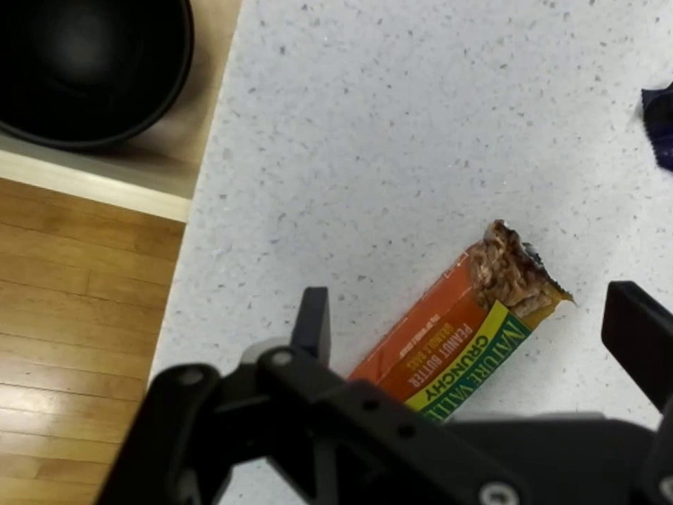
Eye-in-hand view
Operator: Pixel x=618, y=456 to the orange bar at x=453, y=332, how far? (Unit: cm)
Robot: 12.6 centimeters.
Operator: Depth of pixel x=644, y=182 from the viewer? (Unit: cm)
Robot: 22.7 centimeters.
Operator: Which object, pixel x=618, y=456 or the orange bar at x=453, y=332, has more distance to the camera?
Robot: The orange bar at x=453, y=332.
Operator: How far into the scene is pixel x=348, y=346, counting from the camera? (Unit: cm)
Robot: 23.1 centimeters.
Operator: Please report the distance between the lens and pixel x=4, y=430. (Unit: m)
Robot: 1.168 meters.
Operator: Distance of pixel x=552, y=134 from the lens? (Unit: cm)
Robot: 21.3 centimeters.
